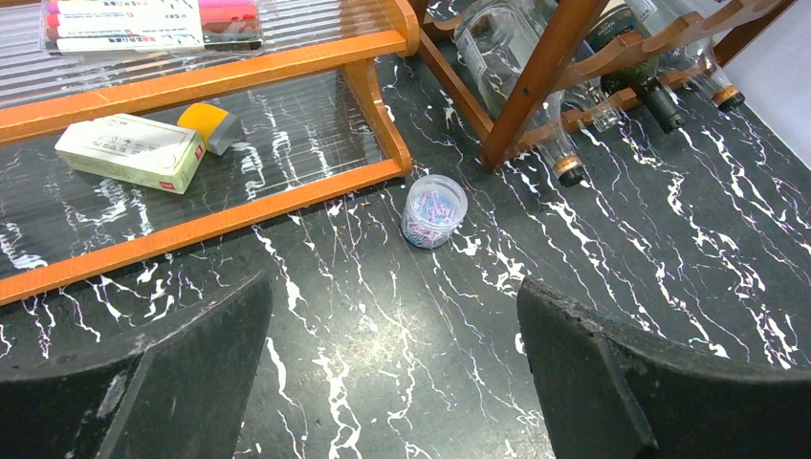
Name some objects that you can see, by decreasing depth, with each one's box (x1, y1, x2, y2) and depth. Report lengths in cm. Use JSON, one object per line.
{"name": "clear glass bottle", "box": [625, 0, 745, 113], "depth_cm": 55.0}
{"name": "dark green wine bottle", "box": [585, 0, 685, 133], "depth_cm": 53.4}
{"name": "clear glass bottle", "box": [453, 0, 619, 187], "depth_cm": 52.3}
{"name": "yellow sharpener", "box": [177, 102, 243, 156], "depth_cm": 41.9}
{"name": "clear plastic cup", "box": [401, 175, 468, 249], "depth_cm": 40.2}
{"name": "marker pen pack", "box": [55, 114, 206, 194], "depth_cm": 37.9}
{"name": "wooden wine rack", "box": [412, 0, 795, 171], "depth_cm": 35.3}
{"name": "wooden shelf rack", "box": [0, 0, 420, 305], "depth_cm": 34.6}
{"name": "marker pen pack", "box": [40, 0, 264, 59], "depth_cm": 28.6}

